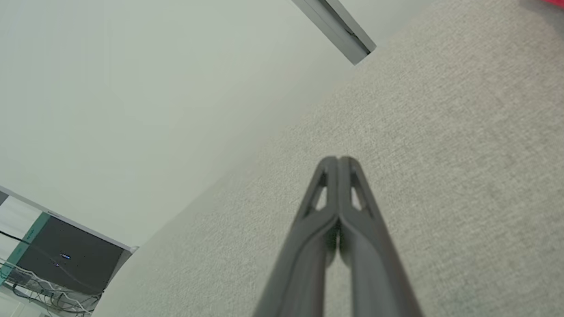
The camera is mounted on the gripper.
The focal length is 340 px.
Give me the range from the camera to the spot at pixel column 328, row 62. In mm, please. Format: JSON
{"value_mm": 700}
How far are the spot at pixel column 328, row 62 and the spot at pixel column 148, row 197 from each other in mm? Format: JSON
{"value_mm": 656}
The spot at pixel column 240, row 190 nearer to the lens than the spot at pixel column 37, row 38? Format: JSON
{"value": true}
